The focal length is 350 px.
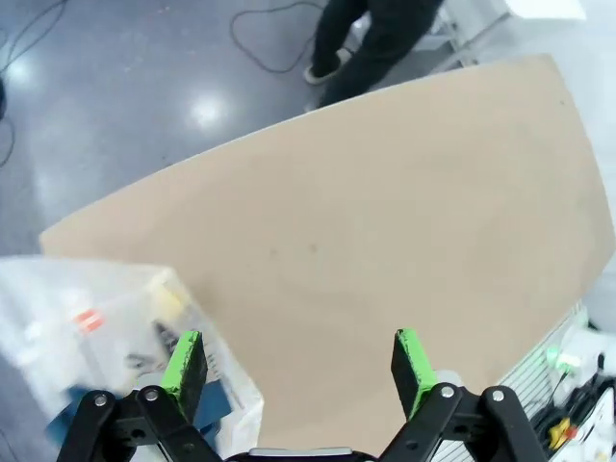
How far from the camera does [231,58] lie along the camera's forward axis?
4.275 ft

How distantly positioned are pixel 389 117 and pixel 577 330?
0.859 meters

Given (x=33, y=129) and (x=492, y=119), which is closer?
(x=492, y=119)

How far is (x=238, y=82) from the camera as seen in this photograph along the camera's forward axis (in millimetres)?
1311

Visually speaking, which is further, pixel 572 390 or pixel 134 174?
pixel 134 174

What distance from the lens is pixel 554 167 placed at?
65.2cm

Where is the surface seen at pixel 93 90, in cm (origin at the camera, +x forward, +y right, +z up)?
(115.8, -93.5, 67.0)

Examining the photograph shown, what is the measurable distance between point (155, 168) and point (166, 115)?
225 millimetres

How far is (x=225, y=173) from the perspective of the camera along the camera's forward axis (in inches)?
19.06

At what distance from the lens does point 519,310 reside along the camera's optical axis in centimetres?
61.1

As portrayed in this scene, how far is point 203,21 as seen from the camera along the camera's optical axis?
127.4cm

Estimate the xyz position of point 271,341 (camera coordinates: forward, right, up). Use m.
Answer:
(0.490, -0.063, -0.133)

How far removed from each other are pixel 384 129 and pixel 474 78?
0.849 feet

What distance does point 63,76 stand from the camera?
111.2cm

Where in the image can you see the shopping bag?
(106,336)

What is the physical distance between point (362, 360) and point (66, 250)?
47.9cm

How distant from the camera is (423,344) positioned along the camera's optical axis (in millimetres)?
548

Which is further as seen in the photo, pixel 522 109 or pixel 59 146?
pixel 59 146
